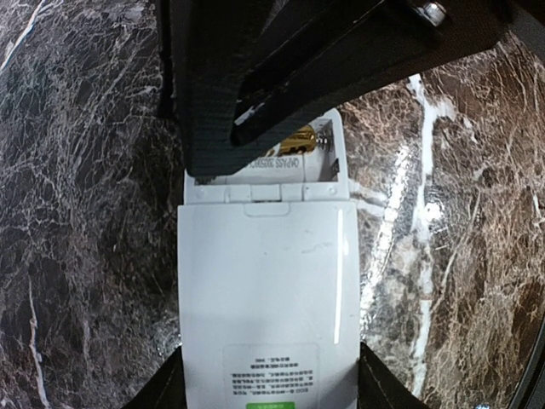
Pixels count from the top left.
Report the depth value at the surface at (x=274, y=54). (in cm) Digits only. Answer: 6.6
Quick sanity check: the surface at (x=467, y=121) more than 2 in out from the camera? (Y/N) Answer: Y
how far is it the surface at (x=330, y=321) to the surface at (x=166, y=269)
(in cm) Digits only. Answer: 5.9
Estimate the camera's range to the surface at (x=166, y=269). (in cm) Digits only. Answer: 10.0
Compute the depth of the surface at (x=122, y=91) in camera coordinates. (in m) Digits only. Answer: 0.108
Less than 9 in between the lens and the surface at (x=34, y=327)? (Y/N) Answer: Y
